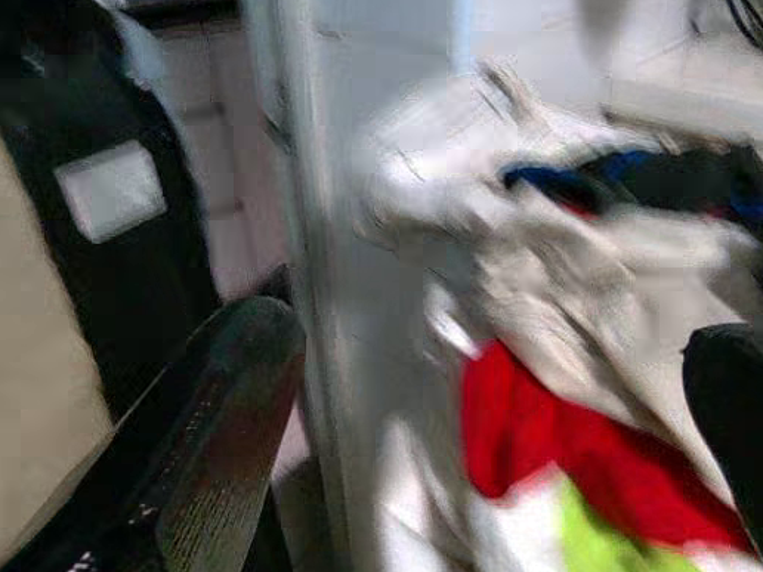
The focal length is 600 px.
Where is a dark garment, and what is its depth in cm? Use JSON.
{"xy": [51, 77], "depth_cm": 34.7}
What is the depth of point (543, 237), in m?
0.253
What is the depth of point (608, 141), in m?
0.352
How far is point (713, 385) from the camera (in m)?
0.095
